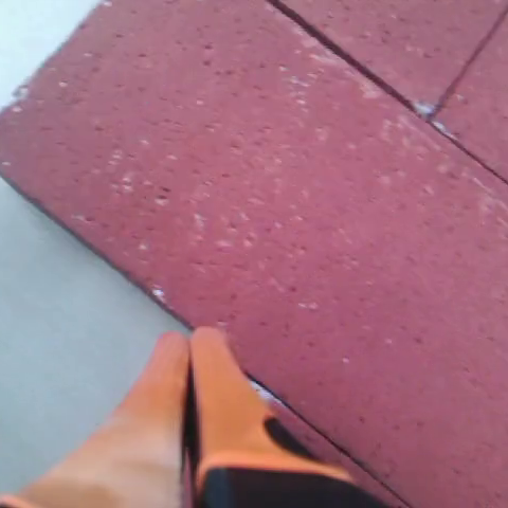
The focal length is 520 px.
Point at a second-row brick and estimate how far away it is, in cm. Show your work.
Pixel: (304, 213)
Edge pixels: (236, 348), (421, 121)
Span in the image = sqrt((421 - 236)^2 + (348 - 121)^2) = 293 px
Real span: about 11.2 cm
Distance = focal length * real span / span in the image = 520 * 11.2 / 293 = 19.9 cm
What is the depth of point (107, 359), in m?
0.223
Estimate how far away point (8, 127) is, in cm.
18.9
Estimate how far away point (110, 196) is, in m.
0.187
